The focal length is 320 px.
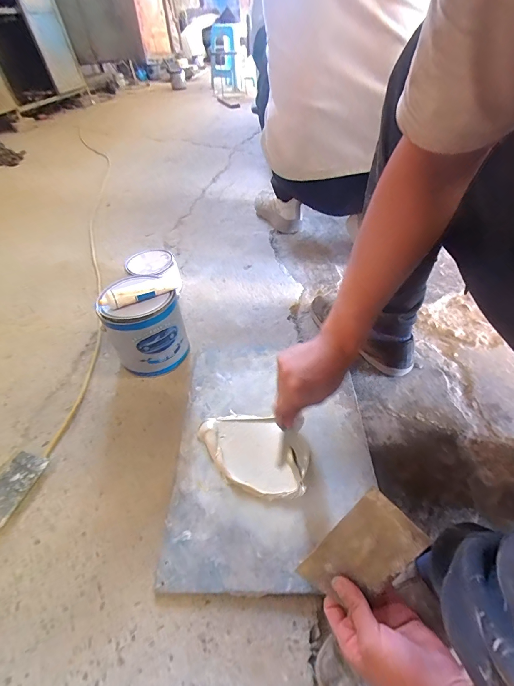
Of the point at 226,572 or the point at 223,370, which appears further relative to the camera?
the point at 223,370

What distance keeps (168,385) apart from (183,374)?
38 mm

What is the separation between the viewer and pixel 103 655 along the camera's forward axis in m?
0.39

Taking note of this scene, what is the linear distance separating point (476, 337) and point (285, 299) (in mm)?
464

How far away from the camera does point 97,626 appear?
41.3 centimetres

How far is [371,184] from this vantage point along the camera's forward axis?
57.2 centimetres

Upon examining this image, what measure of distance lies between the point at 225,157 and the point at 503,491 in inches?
73.08

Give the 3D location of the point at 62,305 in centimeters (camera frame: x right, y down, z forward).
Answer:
(-51.7, -10.0, 86.1)

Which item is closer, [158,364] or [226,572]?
[226,572]

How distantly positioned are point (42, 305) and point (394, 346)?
87.1cm

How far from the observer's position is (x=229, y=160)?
1762 mm

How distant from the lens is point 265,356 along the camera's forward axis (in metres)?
0.71

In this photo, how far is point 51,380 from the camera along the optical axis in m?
0.70

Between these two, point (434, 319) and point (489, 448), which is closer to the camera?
point (489, 448)

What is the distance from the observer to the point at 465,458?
564mm

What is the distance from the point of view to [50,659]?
15.47 inches

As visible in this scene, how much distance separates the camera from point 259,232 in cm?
114.4

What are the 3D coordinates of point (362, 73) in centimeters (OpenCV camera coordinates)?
(20.0, -51.3, 61.8)

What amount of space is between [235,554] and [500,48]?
22.99 inches

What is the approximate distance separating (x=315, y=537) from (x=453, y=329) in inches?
23.62

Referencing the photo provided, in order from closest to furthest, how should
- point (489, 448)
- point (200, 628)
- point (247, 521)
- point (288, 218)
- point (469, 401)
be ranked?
point (200, 628)
point (247, 521)
point (489, 448)
point (469, 401)
point (288, 218)

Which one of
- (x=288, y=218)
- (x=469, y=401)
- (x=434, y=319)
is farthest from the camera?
(x=288, y=218)

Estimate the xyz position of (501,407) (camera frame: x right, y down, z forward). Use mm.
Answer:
(473, 124, 627)
